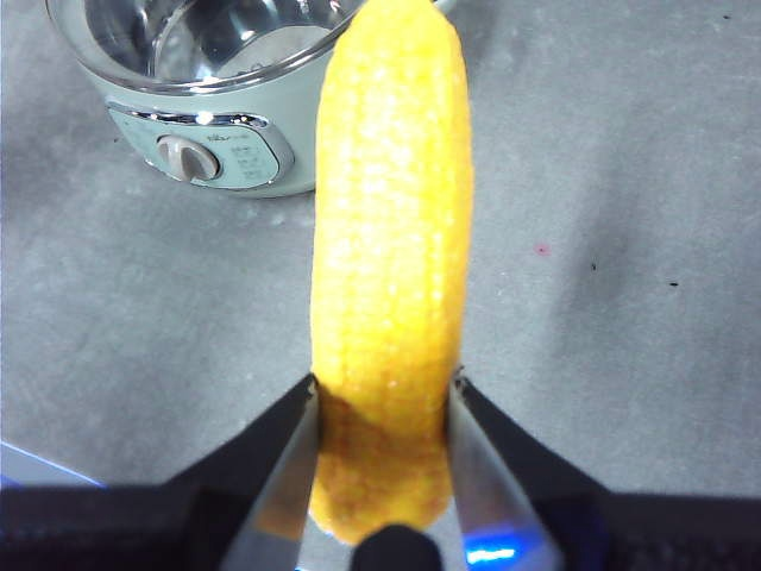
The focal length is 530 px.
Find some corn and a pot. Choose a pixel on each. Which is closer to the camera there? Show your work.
Corn: pixel (391, 255), depth ≈ 11.2 cm
Pot: pixel (203, 107), depth ≈ 31.1 cm
Depths: 11.2 < 31.1
Answer: corn
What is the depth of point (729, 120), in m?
0.40
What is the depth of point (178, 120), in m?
0.32
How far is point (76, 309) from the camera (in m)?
0.41
